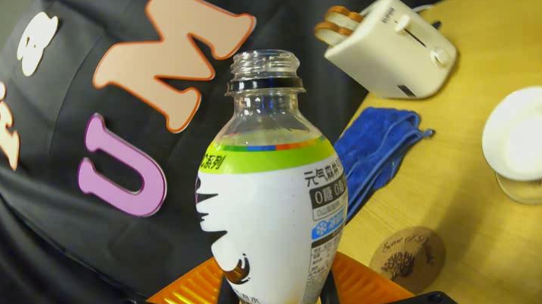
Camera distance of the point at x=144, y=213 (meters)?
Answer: 0.612 meters
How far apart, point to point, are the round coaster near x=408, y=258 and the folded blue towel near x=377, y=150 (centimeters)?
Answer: 19.0 centimeters
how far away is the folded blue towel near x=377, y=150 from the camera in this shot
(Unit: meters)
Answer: 0.334 meters
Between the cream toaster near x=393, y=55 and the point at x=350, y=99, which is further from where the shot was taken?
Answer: The point at x=350, y=99
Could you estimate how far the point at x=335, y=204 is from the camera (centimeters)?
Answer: 7.8 centimeters
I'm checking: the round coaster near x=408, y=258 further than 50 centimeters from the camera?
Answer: No
